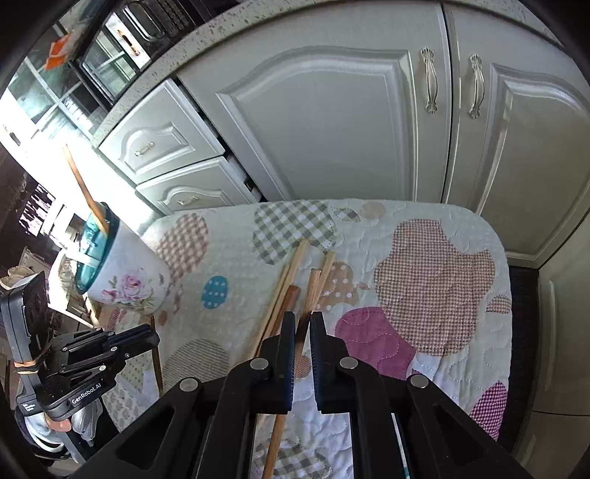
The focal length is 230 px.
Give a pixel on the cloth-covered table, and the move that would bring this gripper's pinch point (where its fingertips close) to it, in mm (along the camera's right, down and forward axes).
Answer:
[424,228], offset (125, -69, 71)

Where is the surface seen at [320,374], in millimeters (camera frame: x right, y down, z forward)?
(8, 39, 72)

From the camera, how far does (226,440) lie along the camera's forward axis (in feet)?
0.133

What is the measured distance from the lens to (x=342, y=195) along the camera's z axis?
50.1 centimetres

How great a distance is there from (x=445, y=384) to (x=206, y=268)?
0.956ft

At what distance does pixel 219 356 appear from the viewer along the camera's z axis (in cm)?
21.5

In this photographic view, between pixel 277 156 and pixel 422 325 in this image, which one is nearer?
pixel 422 325

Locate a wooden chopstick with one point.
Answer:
(312,287)

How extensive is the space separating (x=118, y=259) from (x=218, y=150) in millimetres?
329

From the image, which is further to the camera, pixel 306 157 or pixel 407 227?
pixel 306 157

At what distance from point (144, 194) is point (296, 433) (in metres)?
0.845

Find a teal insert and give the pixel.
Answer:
(92, 247)

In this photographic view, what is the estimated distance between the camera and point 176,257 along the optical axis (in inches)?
12.34

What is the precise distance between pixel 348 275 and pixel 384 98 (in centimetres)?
27.5

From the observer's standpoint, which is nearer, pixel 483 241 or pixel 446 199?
pixel 483 241

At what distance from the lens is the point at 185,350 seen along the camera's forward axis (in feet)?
0.764

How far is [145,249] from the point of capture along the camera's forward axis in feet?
0.859

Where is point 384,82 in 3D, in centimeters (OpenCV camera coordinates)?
(12.4, -25.7, 23.2)

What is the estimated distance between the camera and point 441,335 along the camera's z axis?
0.504ft

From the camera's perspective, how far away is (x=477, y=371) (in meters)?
0.125
